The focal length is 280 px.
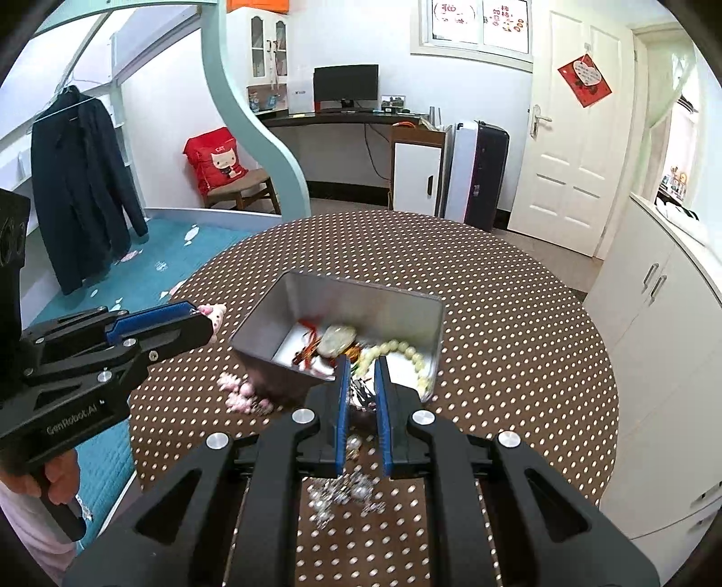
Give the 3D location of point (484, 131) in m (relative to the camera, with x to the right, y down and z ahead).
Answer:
(0.701, -0.924, 1.274)

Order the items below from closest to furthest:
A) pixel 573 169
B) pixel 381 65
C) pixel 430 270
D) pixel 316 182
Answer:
pixel 430 270
pixel 573 169
pixel 381 65
pixel 316 182

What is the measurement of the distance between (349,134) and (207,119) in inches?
44.91

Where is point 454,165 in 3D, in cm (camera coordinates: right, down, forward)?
(56.4, -77.3, 148.6)

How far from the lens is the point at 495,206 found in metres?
1.554

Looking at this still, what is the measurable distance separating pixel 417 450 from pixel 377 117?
1787 mm

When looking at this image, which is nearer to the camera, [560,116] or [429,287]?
[429,287]

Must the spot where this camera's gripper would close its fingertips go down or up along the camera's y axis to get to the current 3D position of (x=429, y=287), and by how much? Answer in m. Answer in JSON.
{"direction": "up", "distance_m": 0.045}

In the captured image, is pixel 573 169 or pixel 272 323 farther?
pixel 573 169

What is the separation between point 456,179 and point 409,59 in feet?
3.336

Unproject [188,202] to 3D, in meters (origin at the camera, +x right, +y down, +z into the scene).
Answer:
(-1.188, -0.628, 1.577)

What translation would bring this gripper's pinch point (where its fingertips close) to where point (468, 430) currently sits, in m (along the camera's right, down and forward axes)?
(0.085, 0.073, 0.065)

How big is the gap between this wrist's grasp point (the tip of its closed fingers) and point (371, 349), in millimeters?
125

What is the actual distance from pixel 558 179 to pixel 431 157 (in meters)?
1.054

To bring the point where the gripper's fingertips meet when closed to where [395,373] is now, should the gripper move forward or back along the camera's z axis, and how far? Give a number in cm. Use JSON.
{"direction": "forward", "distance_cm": 11.1}

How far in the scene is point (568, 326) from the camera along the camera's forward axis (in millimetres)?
272

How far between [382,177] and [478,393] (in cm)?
222.8

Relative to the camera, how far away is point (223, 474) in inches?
2.05

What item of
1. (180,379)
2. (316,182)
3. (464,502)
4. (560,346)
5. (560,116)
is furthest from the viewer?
(316,182)

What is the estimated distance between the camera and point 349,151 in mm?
2124

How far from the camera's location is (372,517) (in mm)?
147

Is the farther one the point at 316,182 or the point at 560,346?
the point at 316,182

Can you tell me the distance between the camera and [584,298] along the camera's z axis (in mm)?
1365

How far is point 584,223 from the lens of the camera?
5.212 feet

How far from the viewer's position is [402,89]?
1617 mm

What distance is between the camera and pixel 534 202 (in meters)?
1.715

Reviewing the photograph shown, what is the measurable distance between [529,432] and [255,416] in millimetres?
235
